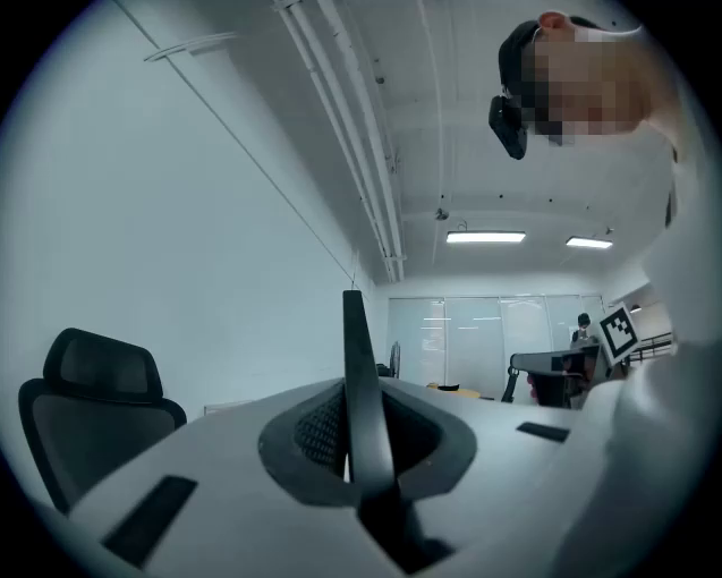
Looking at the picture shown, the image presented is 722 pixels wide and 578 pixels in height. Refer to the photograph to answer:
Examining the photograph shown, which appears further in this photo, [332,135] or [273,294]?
[332,135]

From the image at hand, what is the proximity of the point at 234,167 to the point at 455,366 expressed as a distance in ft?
10.875

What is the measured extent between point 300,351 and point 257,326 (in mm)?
422

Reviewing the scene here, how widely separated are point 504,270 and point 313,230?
329.6 centimetres

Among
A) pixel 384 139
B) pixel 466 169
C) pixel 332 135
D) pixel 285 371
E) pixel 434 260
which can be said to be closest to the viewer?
pixel 285 371

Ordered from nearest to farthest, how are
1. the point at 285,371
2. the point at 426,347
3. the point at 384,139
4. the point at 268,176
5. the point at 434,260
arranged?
the point at 268,176 → the point at 285,371 → the point at 384,139 → the point at 426,347 → the point at 434,260

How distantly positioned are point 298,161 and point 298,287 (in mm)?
938

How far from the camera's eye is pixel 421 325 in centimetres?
279.0

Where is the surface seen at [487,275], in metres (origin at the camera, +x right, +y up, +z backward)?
(2.287, 0.237, -2.686)

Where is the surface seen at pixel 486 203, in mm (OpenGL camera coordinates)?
(2026, 1380, -2239)

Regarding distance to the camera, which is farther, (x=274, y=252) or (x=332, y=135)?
(x=332, y=135)

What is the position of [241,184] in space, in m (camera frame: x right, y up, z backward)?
(-0.576, 0.513, -0.656)

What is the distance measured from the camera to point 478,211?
7.344 ft

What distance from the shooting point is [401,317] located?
115.31 inches

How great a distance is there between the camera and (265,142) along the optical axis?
742mm

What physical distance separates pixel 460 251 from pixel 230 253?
3456 mm

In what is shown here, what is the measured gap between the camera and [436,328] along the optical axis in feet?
8.848

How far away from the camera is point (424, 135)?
1632 millimetres

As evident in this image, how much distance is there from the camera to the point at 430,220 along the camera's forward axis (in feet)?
8.783

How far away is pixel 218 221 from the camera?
1.870 ft

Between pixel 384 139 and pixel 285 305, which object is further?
pixel 384 139

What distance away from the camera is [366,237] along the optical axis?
9.068 ft

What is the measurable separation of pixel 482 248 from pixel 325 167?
3045mm
